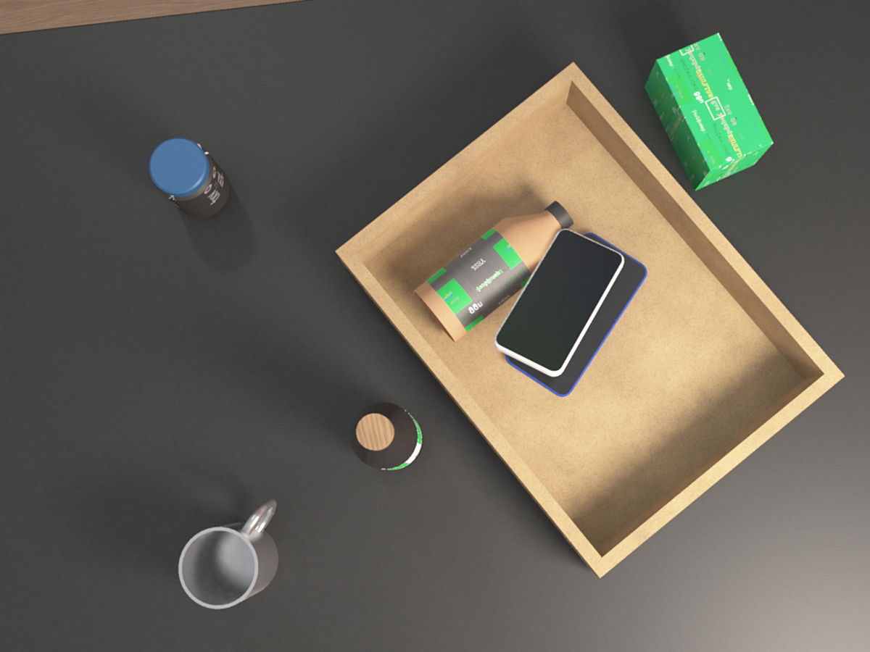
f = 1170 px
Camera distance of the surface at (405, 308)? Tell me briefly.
The depth at the surface at (405, 308) is 120.3cm.
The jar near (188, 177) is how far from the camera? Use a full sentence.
The estimated depth of the jar near (188, 177) from the camera is 112.7cm.
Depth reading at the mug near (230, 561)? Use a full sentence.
Along the camera's viewing axis, the mug near (230, 561) is 117.6cm out.
